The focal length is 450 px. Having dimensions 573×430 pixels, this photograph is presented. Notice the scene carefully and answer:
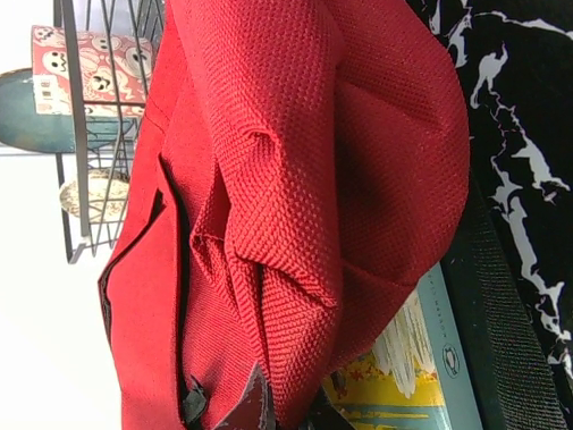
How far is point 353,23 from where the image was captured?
11.1 cm

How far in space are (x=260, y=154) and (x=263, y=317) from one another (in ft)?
0.106

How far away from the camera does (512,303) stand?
0.436ft

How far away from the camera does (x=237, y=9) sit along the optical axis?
0.305 ft

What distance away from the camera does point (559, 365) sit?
12.2 cm

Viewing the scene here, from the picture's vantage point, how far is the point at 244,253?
0.088 m

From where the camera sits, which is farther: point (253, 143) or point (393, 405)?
point (393, 405)

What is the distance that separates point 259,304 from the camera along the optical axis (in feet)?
0.294

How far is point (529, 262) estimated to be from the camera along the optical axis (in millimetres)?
127

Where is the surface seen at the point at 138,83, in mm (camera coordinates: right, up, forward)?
(-111, 99, 331)

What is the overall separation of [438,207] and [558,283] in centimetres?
4.6

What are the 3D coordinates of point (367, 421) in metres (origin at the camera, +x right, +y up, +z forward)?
(0.030, -0.077, 0.166)

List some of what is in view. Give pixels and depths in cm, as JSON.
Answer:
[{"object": "red fabric", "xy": [298, 301], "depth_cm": 8.4}]

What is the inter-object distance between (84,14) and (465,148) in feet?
1.479

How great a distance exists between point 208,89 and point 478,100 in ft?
0.280

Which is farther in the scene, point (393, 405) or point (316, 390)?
point (393, 405)

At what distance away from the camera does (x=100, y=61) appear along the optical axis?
1.034ft

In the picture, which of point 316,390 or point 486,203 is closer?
point 316,390
